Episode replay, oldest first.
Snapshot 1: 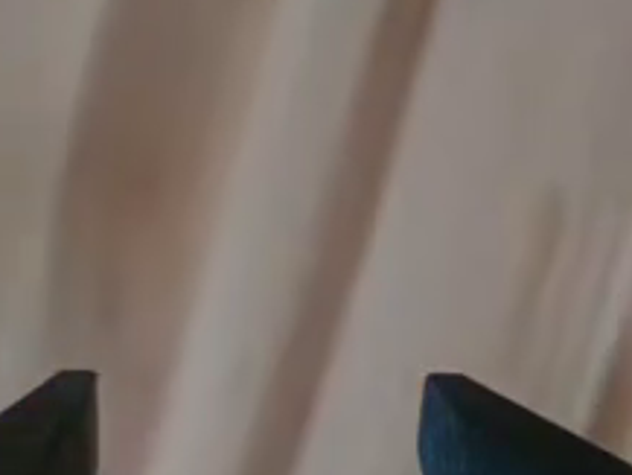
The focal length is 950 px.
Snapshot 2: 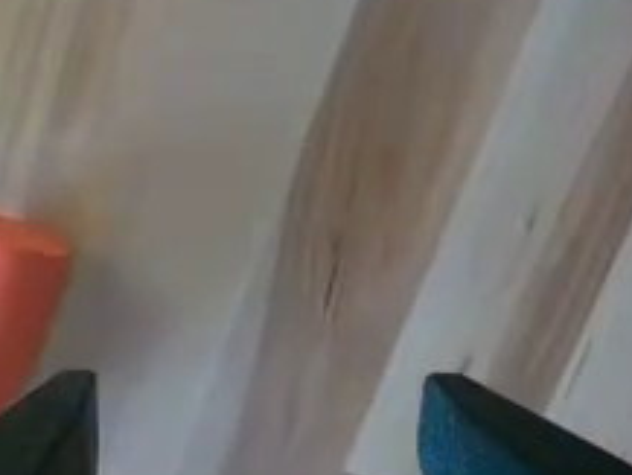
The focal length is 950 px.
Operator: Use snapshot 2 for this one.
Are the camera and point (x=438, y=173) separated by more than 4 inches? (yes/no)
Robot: Yes.
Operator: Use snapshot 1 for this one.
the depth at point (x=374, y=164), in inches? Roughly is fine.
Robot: 10 inches.
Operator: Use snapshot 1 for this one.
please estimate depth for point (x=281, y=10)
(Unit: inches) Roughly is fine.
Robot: 10 inches.
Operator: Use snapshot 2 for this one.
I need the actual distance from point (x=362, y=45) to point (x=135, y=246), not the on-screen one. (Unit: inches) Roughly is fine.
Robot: 3 inches.
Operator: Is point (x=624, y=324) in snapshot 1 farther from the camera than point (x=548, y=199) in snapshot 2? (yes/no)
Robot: Yes.
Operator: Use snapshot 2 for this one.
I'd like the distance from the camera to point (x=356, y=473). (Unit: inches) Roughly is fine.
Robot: 10 inches.
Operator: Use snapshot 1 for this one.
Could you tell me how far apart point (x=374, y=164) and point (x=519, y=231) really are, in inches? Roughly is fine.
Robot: 2 inches.
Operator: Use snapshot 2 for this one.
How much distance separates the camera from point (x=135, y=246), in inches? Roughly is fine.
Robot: 10 inches.
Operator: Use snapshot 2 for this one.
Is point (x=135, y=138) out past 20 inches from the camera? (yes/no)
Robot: No.
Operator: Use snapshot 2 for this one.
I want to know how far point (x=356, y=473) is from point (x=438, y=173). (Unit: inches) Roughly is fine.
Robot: 3 inches.
